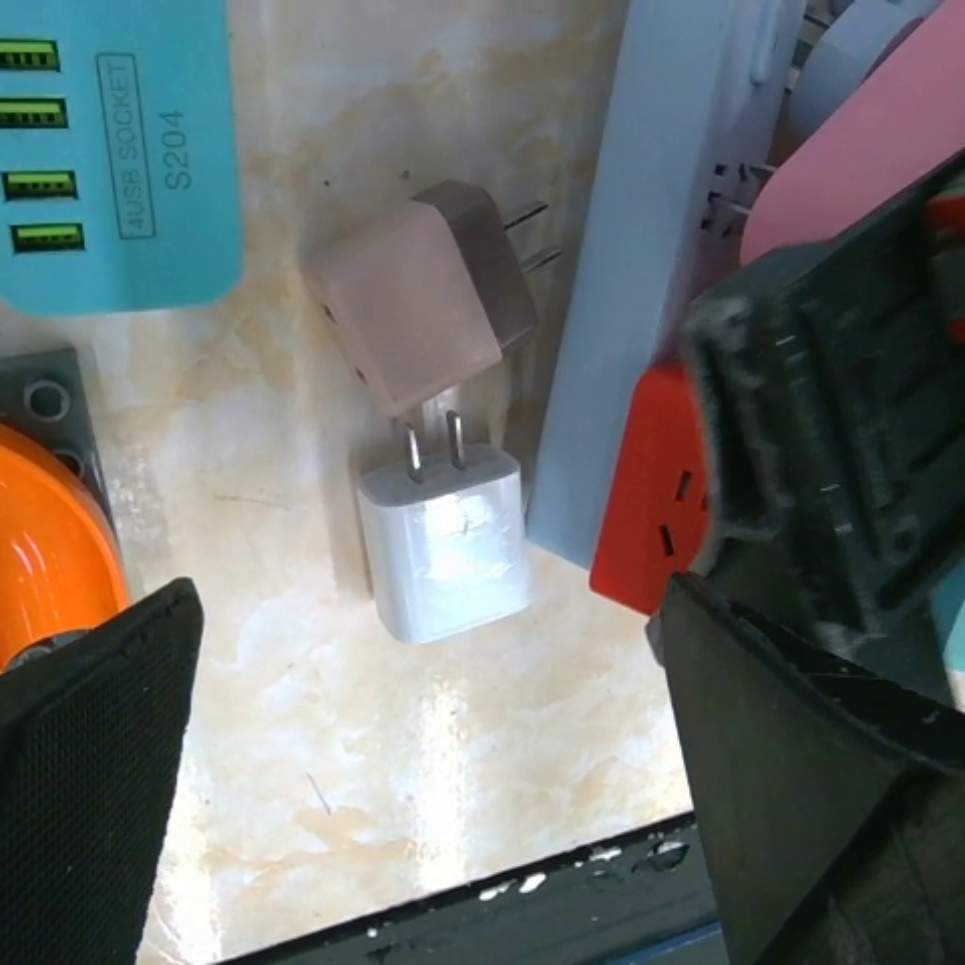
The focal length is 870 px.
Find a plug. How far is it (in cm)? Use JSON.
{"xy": [437, 503], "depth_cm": 22.1}
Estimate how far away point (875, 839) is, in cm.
8.0
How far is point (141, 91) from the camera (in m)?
0.159
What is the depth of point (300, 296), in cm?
21.6
